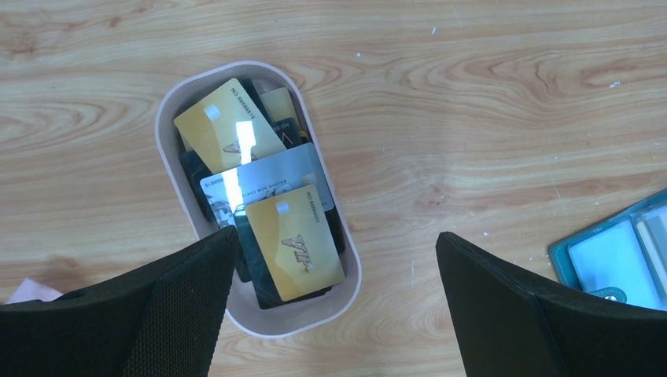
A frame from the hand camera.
**Question:** distance gripper fingertips→the gold credit card @ x=285, y=217?
**Answer:** 11.0 centimeters.

